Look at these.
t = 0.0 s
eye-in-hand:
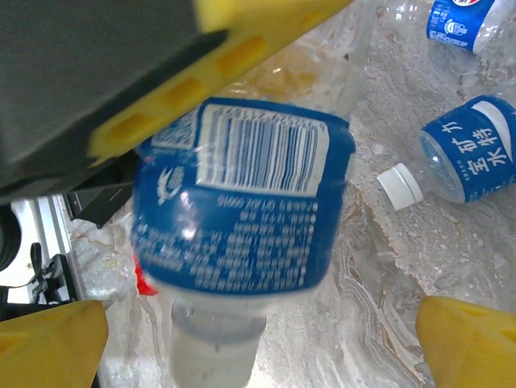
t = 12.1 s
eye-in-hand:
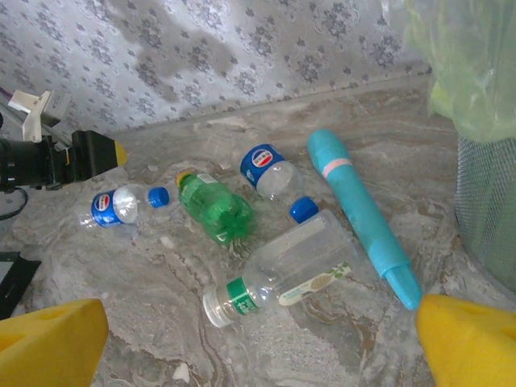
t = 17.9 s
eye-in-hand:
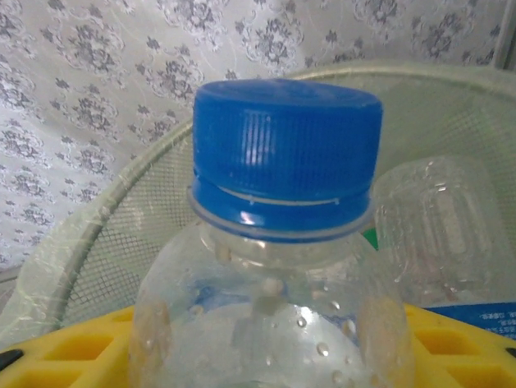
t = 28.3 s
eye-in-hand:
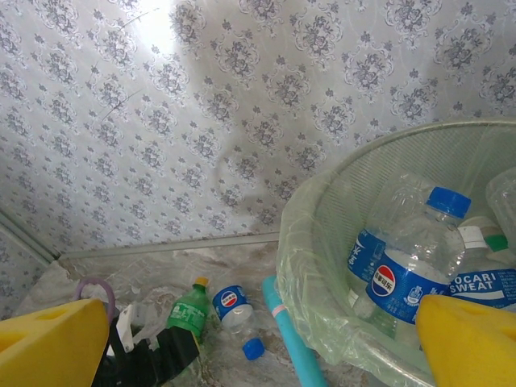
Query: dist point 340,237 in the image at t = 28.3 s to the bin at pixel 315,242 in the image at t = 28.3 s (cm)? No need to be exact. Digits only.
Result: 8
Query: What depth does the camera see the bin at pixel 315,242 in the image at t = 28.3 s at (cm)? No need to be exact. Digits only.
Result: 26
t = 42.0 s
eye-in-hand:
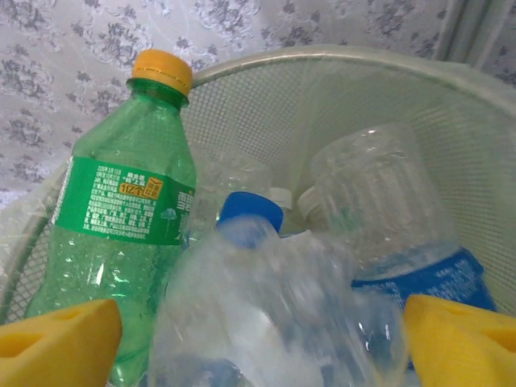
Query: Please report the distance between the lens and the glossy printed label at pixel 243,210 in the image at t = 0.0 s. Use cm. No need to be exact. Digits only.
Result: 6
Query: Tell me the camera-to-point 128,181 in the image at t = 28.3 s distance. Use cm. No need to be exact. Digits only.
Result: 66
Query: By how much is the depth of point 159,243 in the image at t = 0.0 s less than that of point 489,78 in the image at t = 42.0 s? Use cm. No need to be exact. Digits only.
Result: 8
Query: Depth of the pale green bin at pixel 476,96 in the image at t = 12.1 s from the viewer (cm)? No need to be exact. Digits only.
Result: 11
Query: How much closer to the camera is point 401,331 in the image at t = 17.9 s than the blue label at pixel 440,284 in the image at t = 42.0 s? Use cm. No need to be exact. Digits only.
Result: 7
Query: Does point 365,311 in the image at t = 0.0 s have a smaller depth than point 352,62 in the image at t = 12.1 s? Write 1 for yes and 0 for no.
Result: 1
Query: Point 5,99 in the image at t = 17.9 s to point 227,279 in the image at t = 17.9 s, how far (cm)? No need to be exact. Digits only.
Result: 42
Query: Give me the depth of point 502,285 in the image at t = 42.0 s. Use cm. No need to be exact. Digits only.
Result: 16
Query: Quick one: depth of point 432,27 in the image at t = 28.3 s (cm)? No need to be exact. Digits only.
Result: 39
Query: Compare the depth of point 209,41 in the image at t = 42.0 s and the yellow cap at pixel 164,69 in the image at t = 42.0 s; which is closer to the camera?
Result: yellow cap at pixel 164,69 in the image at t = 42.0 s
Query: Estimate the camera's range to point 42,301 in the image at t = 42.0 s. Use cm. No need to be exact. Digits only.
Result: 14
